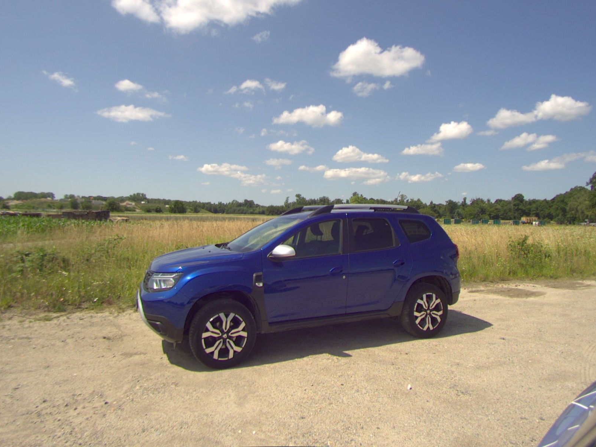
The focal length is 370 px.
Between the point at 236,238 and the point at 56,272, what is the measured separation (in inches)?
180

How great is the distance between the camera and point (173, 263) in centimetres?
382

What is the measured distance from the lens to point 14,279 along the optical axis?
6.55 metres

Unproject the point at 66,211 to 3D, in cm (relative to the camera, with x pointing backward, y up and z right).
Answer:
(-5117, 163, -3273)

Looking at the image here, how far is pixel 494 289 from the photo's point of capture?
8446 mm

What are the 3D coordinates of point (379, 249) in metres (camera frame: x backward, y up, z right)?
(-4.58, -0.31, 1.00)

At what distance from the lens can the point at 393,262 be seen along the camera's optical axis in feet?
15.2

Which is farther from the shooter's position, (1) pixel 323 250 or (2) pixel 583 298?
(2) pixel 583 298

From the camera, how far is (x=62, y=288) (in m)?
5.88

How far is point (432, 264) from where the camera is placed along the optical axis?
190 inches

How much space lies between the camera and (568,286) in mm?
9021

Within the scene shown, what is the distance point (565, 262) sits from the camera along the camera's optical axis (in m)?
11.3

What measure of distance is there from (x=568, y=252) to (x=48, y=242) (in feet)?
49.7

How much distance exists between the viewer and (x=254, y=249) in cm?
396

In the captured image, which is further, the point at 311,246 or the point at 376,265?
the point at 311,246

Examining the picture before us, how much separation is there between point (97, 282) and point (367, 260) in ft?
15.3

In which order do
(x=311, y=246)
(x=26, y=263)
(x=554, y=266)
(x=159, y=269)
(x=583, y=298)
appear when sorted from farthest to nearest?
(x=554, y=266)
(x=583, y=298)
(x=26, y=263)
(x=311, y=246)
(x=159, y=269)

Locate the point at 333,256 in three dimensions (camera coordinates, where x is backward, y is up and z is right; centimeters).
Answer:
(-432, -37, 41)

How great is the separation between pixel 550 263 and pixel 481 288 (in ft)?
14.3

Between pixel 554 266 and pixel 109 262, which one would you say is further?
pixel 554 266

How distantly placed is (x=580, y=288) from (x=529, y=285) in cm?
98

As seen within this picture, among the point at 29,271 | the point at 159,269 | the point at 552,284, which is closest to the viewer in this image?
the point at 159,269

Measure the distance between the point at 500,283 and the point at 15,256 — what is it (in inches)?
429
